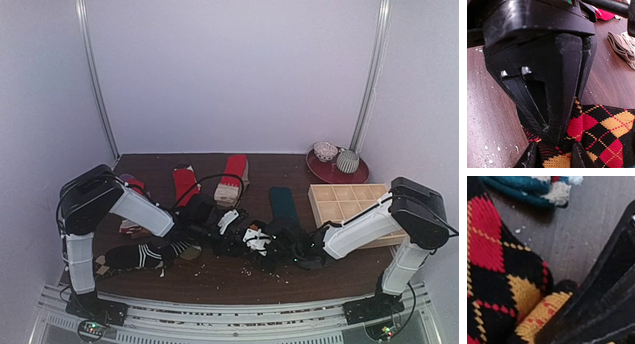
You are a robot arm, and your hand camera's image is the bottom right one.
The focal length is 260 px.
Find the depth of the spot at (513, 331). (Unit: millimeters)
98mm

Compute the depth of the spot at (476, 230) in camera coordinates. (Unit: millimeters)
120mm

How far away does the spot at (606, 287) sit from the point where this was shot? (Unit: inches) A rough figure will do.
4in

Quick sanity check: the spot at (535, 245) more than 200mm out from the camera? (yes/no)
No

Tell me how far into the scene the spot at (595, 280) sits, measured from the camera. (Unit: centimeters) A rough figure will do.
10cm

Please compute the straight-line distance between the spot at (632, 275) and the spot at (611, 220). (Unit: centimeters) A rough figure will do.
12cm

